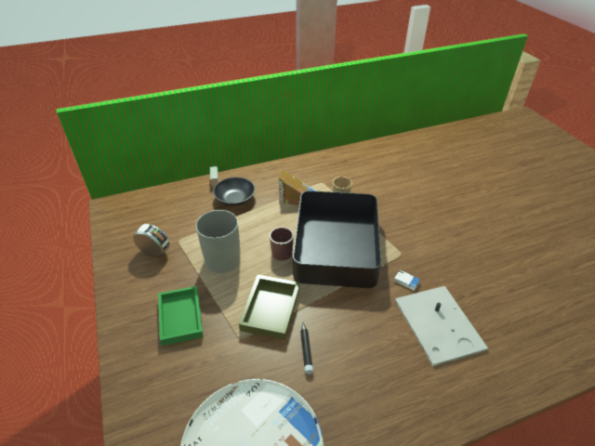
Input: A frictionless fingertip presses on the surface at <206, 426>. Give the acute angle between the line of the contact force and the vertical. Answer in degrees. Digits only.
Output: 1
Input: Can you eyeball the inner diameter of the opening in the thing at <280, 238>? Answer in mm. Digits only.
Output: 54
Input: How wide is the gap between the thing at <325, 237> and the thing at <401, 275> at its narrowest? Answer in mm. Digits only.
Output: 39
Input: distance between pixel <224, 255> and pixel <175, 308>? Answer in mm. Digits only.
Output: 162
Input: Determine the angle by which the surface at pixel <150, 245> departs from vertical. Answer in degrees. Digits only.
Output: 0
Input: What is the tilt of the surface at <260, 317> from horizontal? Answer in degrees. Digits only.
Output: 0
